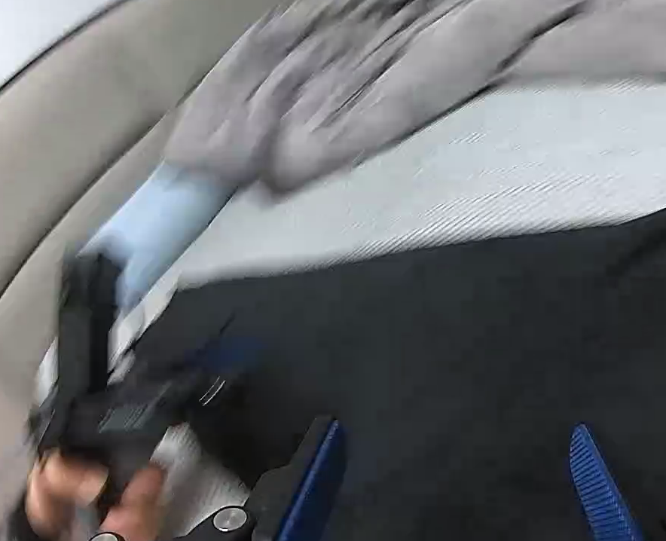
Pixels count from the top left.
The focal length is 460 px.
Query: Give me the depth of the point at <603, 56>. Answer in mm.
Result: ~456mm
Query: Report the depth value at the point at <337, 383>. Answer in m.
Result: ~0.286m
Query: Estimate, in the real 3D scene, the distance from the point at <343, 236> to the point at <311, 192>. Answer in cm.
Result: ~22.9cm
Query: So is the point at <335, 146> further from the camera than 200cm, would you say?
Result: No
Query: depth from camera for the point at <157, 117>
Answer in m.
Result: ~1.514m
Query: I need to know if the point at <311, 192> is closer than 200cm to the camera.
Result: Yes
